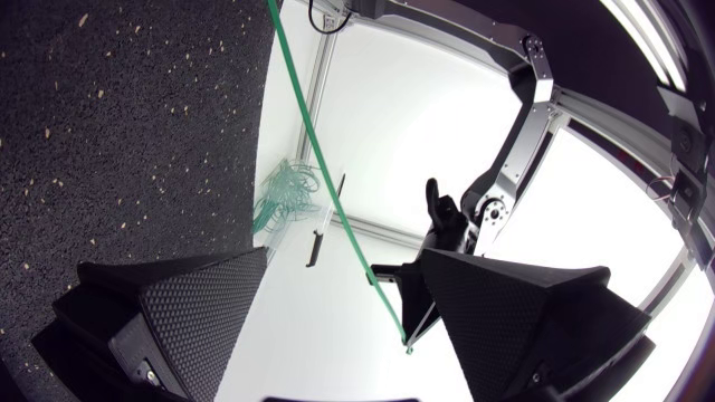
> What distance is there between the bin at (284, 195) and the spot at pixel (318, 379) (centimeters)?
About 46.1 cm
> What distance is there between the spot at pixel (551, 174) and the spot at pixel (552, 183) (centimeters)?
About 3.6 cm
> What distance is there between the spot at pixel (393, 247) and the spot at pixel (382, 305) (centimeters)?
About 28.7 cm
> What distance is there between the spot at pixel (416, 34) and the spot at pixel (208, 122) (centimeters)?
About 62.7 cm
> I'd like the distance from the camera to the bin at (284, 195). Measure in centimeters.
About 56.1 cm
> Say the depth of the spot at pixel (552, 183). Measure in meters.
About 0.662 m
